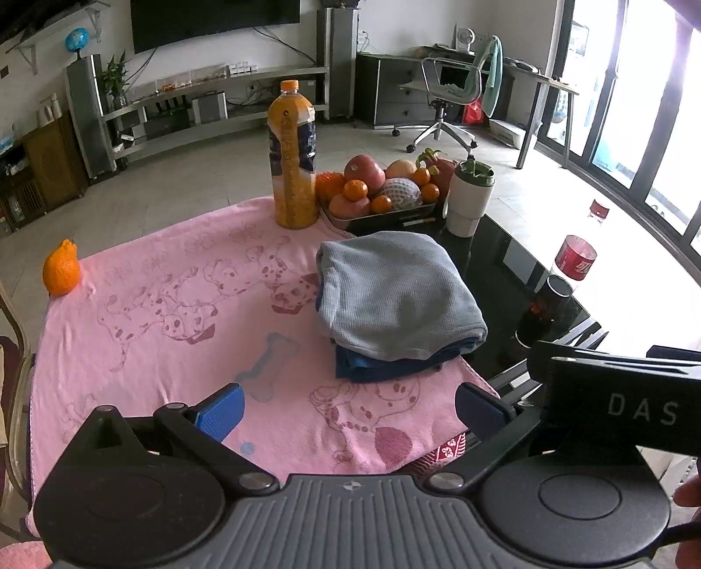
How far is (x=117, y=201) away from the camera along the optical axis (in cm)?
155.1

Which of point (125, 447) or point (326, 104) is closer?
point (125, 447)

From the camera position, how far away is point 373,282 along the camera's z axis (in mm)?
468

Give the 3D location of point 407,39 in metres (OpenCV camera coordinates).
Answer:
(0.449, -2.286, 2.047)

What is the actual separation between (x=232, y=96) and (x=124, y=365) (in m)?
2.34

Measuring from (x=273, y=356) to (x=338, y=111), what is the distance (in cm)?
240.9

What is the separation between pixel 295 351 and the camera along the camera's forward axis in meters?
0.46

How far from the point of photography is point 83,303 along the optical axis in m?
0.49

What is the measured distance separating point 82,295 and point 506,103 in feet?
10.89

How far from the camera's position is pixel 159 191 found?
5.230 feet

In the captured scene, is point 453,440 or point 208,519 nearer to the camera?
point 208,519

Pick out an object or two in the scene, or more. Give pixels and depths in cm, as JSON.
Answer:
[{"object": "folded blue garment", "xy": [377, 368], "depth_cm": 41.8}, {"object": "folded grey sweater", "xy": [394, 289], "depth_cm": 45.1}, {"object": "pink dog-print towel", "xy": [175, 307], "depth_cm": 50.4}, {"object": "fruit tray", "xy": [387, 218], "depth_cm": 64.7}]

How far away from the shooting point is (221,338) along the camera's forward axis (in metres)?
0.47

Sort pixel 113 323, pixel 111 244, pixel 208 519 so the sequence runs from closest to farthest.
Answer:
pixel 208 519
pixel 113 323
pixel 111 244

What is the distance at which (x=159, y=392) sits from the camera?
1.303 ft

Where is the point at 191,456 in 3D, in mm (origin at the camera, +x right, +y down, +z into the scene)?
(-41, 37, 69)

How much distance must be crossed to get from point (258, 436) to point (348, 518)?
36.6 cm

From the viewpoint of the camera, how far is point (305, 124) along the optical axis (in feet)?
1.65
